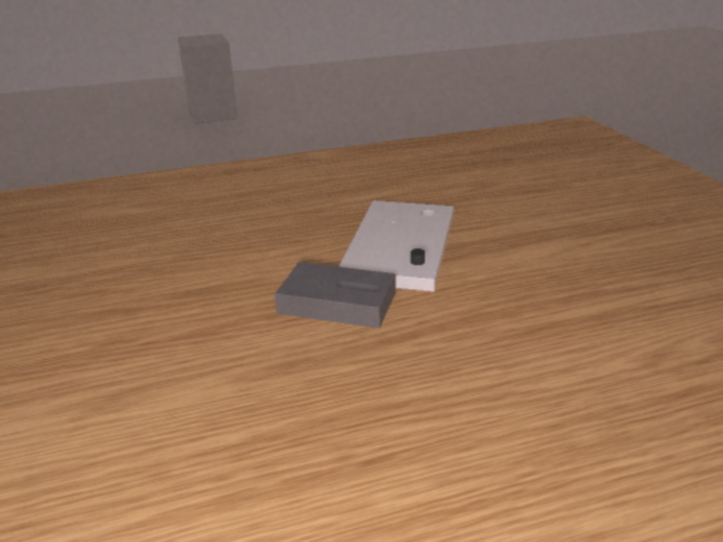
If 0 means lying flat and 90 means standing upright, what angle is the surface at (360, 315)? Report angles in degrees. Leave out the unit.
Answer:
90
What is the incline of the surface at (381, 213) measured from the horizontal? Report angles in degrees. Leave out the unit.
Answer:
0
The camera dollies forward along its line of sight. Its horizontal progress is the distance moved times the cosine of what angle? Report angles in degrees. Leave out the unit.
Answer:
30
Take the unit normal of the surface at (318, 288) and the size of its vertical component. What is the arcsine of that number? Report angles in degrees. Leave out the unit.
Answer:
87
